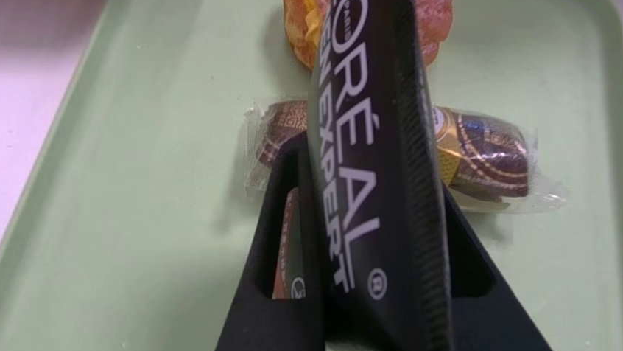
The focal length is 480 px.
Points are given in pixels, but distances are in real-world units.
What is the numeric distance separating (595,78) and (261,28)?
0.596ft

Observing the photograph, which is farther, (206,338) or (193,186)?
(193,186)

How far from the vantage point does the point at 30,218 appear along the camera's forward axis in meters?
0.200

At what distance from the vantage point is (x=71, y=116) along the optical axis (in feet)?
0.715

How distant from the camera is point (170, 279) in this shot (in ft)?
0.648

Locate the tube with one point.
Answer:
(374, 146)

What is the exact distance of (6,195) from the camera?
8.13 inches

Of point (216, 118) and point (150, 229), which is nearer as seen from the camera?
point (150, 229)

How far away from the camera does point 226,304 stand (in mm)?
195

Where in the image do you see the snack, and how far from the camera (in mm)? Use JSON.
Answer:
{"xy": [482, 156], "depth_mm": 191}

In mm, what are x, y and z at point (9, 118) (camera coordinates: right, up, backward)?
(-141, 27, -220)

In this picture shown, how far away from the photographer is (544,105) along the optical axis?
244mm

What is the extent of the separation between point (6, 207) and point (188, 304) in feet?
0.301

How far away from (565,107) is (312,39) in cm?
13.8

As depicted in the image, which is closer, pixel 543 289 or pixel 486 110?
pixel 543 289

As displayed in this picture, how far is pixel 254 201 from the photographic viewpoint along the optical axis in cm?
21.2

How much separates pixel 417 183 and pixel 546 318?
17.1 cm

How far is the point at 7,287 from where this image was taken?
18.9 centimetres

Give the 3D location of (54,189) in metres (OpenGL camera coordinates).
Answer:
(-0.113, -0.006, -0.208)
